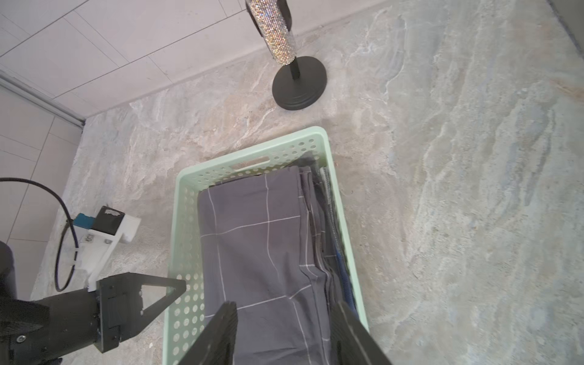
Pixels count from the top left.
Prompt: The surface at (485, 51) — depth? (Unit: cm)
Response: 32.2

Prompt: How far off is the surface at (132, 90) from the surface at (355, 21)? (Unit: cm)
Response: 59.4

Prompt: Find the depth of the surface at (428, 30). (Unit: cm)
Response: 36.5

Prompt: Is it the surface at (108, 280) or the surface at (132, 90) that's closer to the camera?
Response: surface at (108, 280)

Prompt: Kindly provide the distance between the surface at (393, 329) and the surface at (428, 30). (Unit: cm)
Response: 45.8

